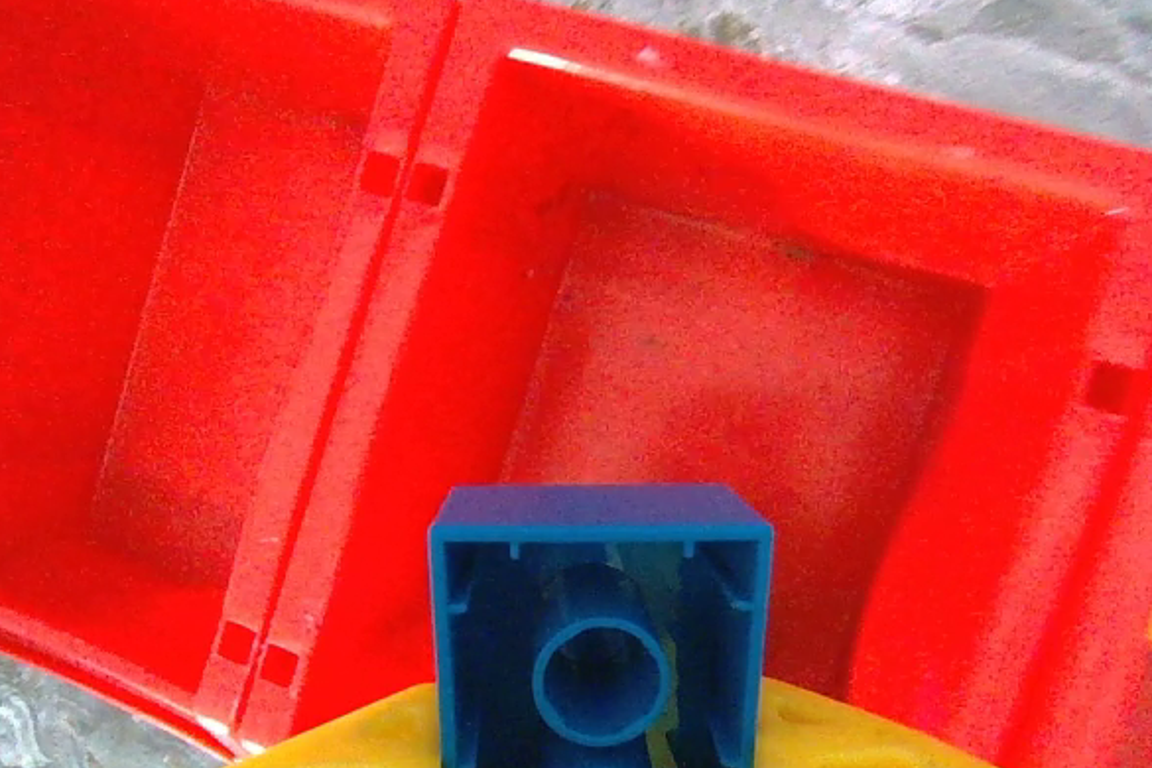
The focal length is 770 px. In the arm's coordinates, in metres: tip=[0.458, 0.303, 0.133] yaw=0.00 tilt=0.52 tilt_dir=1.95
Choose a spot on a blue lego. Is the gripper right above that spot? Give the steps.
Blue lego: pixel (601, 648)
Going straight down, the gripper lands at: (592, 723)
Error right in the image ≈ 0.002 m
Error up in the image ≈ 0.010 m
Image right, in the arm's axes = (cos(yaw), sin(yaw)) = (cos(0.00), sin(0.00)) = (1.000, 0.000)
Image up, in the arm's axes = (-sin(yaw), cos(yaw)) = (0.000, 1.000)
Move = error right * image right + error up * image up = 0.002 * (1.000, 0.000) + 0.010 * (0.000, 1.000) = (0.002, 0.010) m
Target = tip + move = (0.458, 0.303) + (0.002, 0.010) = (0.460, 0.313) m
Distance to move = sqrt(0.002^2 + 0.010^2) = 0.010 m
Lined up (within 0.02 m)? 0.010 < 0.02, so yes
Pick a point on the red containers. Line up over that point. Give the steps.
Red containers: pixel (446, 77)
Going straight down, the gripper lands at: (592, 723)
Error right in the image ≈ -0.029 m
Error up in the image ≈ 0.097 m
Image right, in the arm's axes = (cos(yaw), sin(yaw)) = (cos(0.00), sin(0.00)) = (1.000, 0.000)
Image up, in the arm's axes = (-sin(yaw), cos(yaw)) = (0.000, 1.000)
Move = error right * image right + error up * image up = -0.029 * (1.000, 0.000) + 0.097 * (0.000, 1.000) = (-0.029, 0.097) m
Target = tip + move = (0.458, 0.303) + (-0.029, 0.097) = (0.429, 0.400) m
Distance to move = sqrt((-0.029)^2 + 0.097^2) = 0.101 m
Lined up before moving (within 0.02 m)? 0.101 >= 0.02, so no
